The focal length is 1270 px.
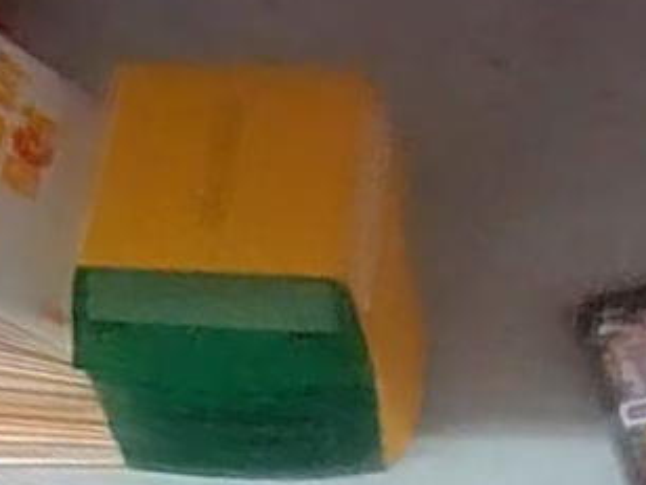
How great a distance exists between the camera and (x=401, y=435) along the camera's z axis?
510 millimetres

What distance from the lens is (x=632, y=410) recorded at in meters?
0.506

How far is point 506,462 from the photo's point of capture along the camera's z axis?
0.542 metres

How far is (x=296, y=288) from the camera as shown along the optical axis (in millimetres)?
426

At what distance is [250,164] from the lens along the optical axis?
0.442 m

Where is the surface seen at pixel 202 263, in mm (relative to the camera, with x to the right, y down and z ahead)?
(-40, 7, 426)

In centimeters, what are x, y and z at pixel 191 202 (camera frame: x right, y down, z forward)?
(-4.4, -1.3, 43.4)

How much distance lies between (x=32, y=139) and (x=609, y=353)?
0.801 ft

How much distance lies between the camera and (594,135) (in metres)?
0.605

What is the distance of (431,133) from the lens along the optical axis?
0.603 metres

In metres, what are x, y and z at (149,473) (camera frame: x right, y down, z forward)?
(-0.072, 0.097, 0.534)

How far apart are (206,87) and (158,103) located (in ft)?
0.059

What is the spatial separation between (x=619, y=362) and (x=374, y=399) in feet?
0.394

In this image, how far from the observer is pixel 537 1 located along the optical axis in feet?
2.541

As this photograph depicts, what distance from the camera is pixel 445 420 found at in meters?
0.550
